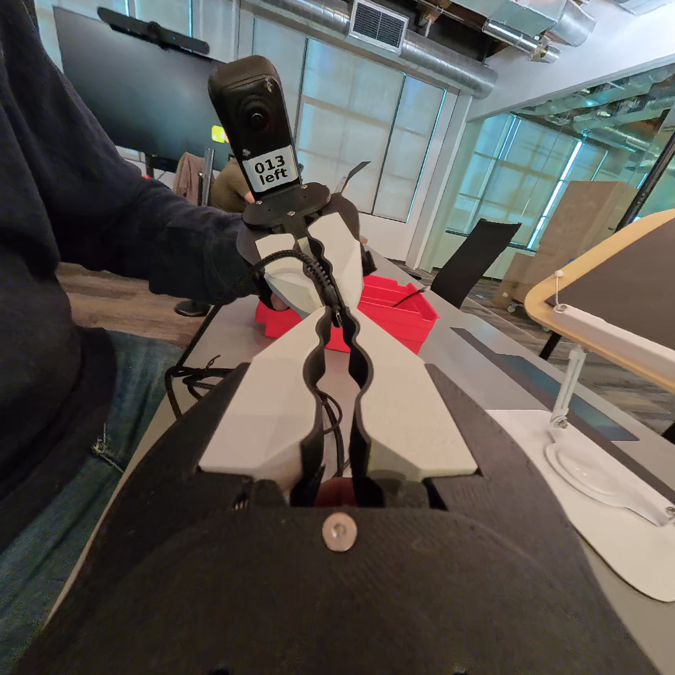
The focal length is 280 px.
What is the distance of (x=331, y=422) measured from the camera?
33.6 cm

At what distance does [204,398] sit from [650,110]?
19.833 feet

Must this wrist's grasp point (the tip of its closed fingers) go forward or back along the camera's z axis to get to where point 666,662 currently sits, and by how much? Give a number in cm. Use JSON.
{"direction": "forward", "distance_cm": 4.4}

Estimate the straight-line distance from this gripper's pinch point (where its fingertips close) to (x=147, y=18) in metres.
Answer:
5.498

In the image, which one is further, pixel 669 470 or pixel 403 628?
pixel 669 470

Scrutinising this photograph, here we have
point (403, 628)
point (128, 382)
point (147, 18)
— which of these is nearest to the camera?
point (403, 628)

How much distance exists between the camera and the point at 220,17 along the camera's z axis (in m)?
3.487

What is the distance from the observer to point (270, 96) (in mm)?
179

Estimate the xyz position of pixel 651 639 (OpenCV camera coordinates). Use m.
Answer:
(0.230, 0.221, 0.207)

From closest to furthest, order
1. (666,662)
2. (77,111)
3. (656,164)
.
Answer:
(666,662) → (77,111) → (656,164)

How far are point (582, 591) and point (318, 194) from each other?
0.791ft

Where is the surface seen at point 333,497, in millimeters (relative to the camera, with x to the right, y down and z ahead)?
(-2, 84, 149)

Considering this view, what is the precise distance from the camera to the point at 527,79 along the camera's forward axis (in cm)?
346.8

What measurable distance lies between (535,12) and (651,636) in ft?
13.973

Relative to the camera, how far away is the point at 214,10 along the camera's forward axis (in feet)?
11.319

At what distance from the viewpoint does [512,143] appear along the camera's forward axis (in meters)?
4.956

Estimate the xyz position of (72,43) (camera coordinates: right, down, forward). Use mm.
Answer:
(-2402, -2670, 2571)

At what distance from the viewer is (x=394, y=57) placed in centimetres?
366.4

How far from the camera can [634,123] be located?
4.010 m

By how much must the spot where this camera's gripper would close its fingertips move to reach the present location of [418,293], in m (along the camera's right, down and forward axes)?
(0.163, -0.074, 0.416)

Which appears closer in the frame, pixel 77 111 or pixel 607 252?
pixel 77 111

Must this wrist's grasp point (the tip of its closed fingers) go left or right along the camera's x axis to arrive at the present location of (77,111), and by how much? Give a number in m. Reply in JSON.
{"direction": "left", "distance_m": 0.251}

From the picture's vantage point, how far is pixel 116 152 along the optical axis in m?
0.312

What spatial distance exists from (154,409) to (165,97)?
384.0 centimetres

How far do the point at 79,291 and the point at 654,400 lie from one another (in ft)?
14.668

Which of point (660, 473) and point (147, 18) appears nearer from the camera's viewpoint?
point (660, 473)

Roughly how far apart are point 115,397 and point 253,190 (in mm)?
285
